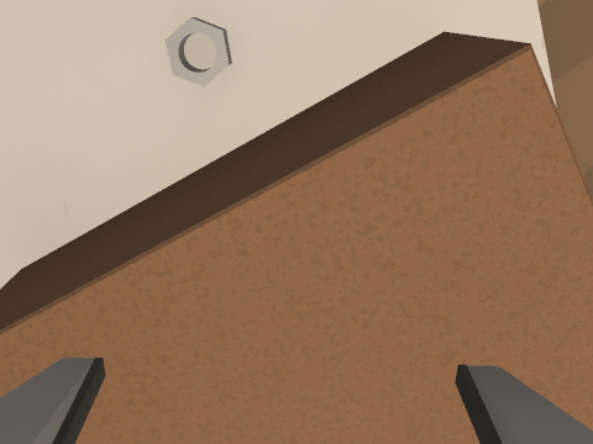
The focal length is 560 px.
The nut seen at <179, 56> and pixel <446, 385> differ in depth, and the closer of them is pixel <446, 385>.
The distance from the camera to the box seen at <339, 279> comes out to 11.7 cm.
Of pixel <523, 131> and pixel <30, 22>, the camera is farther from pixel <30, 22>.
